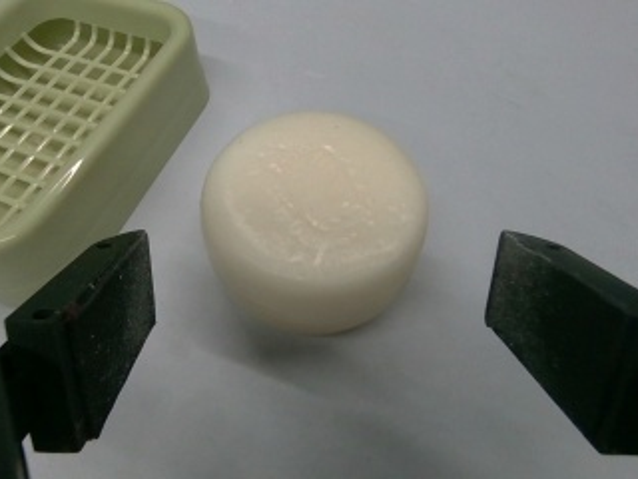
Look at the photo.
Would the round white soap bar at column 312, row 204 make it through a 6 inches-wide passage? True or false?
True.
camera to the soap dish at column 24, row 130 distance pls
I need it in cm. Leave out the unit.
15.9
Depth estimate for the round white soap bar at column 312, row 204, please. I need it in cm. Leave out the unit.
11.7
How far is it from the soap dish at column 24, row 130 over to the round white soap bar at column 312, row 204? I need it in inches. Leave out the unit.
4.5
